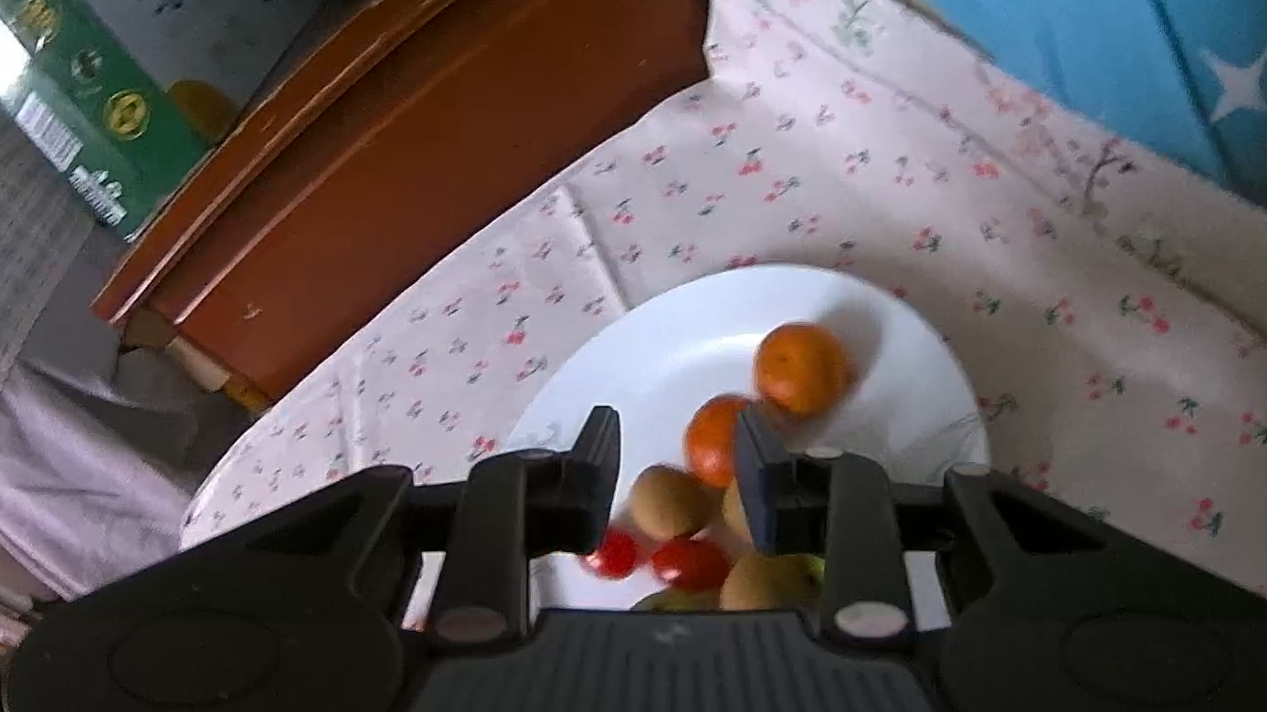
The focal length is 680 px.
(1) From the camera's view, to reach the cardboard box seen at (132,15), which way must the white plate seen at (686,349) travel horizontally?
Solution: Left.
(2) If the gripper picked up the cherry-print cloth seen at (1183,369), would it bring it closer to the camera or farther from the camera to place it at the white plate seen at (686,349)?
Solution: Farther.
(3) Which direction, right or left, gets the white plate seen at (686,349) over to the cherry-print cloth seen at (1183,369)?
Solution: Right.
(4) If the robot picked up the cardboard box seen at (132,15) and carried it to the cherry-print cloth seen at (1183,369), would that object end up farther from the camera or closer to it than where it started?
Solution: Closer.
(5) In the wrist camera image, which vertical direction is the orange seen at (803,369) from the cardboard box seen at (132,15)? Reply with down or up.
Solution: Down.
(6) which direction does the cardboard box seen at (132,15) need to be dragged to reach the orange seen at (803,369), right or left?
Solution: Right.
(7) Direction in the image for moving the cherry-print cloth seen at (1183,369) to the cardboard box seen at (132,15)? Answer up or down.
Solution: Up.
